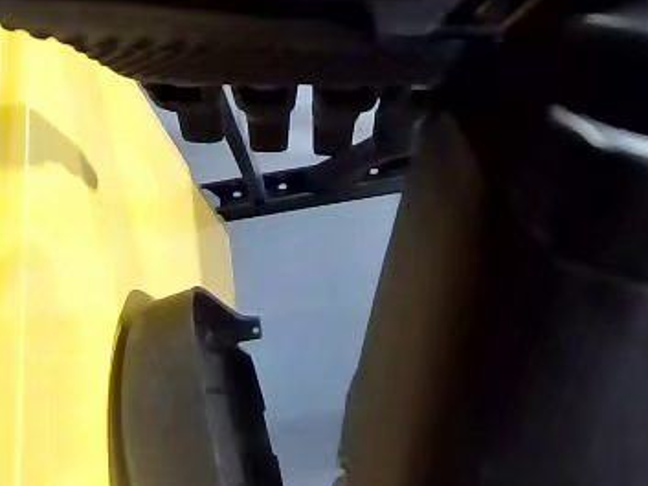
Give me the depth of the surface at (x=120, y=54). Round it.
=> 6 cm.
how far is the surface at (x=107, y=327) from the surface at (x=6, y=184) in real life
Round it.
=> 8 cm.
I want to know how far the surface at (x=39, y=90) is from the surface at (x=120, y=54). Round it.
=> 14 cm.
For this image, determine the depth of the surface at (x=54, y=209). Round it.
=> 18 cm.
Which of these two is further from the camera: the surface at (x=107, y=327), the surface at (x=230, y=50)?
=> The surface at (x=107, y=327).
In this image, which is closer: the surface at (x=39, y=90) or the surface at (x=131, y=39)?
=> The surface at (x=131, y=39).
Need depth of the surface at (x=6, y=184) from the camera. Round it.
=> 16 cm.
